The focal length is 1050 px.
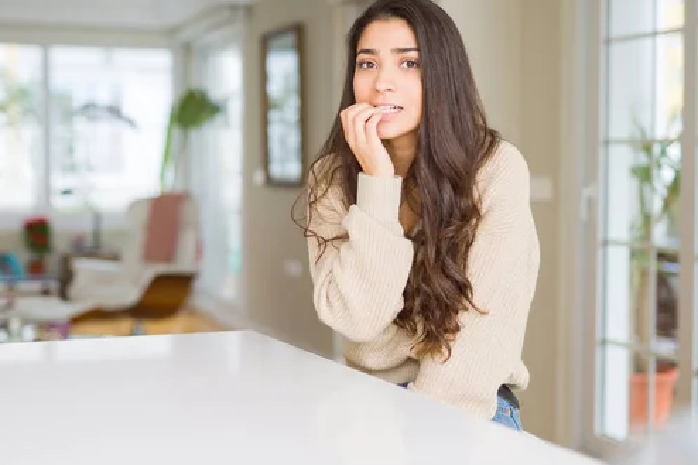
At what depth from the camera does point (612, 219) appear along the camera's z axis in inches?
157

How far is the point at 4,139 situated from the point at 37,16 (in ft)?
3.68

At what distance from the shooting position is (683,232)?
346 cm

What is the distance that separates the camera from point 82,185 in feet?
31.4

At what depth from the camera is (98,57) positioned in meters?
9.62

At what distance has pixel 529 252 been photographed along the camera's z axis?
159cm

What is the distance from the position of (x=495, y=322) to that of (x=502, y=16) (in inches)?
115

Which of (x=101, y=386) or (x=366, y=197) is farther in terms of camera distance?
(x=366, y=197)

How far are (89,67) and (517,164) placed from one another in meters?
8.51

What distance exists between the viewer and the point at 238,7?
765 centimetres

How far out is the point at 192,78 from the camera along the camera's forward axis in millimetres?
9465

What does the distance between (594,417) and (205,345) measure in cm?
288

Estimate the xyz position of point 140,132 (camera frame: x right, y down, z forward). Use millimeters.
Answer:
(-1926, -928, 9767)

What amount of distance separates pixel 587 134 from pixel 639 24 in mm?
468

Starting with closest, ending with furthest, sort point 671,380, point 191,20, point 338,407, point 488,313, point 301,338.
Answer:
point 338,407, point 488,313, point 671,380, point 301,338, point 191,20

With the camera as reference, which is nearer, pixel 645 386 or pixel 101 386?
pixel 101 386

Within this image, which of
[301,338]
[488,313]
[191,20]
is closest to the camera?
[488,313]

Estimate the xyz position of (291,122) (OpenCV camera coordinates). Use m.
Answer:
(-0.37, -0.71, 6.77)

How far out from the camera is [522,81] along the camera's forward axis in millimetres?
4281

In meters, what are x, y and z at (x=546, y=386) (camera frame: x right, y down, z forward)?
(0.78, 0.61, 4.19)

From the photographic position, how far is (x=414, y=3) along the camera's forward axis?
1.59m

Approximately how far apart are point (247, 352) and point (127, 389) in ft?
0.91
